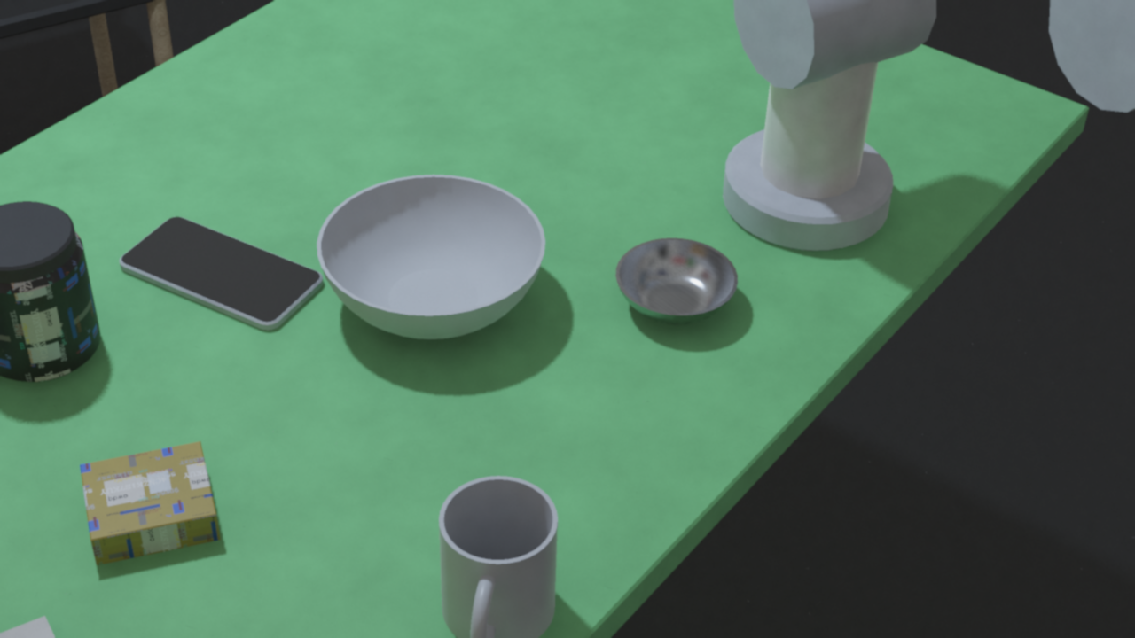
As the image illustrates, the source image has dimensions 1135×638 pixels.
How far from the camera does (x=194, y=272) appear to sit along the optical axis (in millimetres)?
1377

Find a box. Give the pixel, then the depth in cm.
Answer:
(149, 502), 116.3 cm

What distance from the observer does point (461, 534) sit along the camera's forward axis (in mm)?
1126

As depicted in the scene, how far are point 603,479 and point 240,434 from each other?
26.6cm

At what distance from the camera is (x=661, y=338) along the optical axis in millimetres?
1344

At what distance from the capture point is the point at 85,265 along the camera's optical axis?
1.27m

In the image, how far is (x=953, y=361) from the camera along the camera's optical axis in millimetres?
2642

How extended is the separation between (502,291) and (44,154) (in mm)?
447

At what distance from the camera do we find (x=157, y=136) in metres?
1.53

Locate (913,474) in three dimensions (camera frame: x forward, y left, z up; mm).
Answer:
(2457, -494, -222)

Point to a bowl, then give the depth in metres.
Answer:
(676, 280), 1.392 metres

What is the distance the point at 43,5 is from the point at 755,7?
146.5 cm

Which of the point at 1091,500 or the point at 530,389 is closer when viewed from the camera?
the point at 530,389

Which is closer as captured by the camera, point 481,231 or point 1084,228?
point 481,231

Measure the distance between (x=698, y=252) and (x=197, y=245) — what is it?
40.8 centimetres

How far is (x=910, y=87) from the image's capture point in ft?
5.33

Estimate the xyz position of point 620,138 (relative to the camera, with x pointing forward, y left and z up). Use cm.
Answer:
(154.9, -4.7, 16.2)

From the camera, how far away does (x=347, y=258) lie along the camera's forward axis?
1.37 meters

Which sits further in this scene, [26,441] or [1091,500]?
[1091,500]
